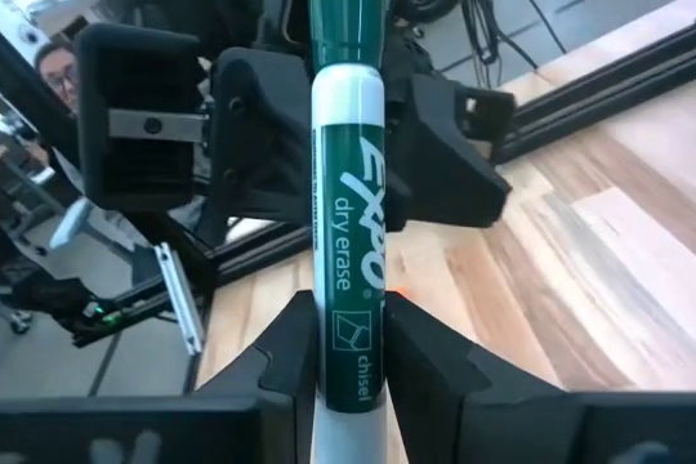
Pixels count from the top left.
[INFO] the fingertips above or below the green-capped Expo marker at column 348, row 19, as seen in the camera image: below
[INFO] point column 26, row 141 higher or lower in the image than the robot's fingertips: higher
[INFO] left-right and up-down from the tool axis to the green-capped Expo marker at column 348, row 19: 0.2 centimetres left; 6.8 centimetres up
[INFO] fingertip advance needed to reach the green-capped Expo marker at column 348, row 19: 0.5 centimetres
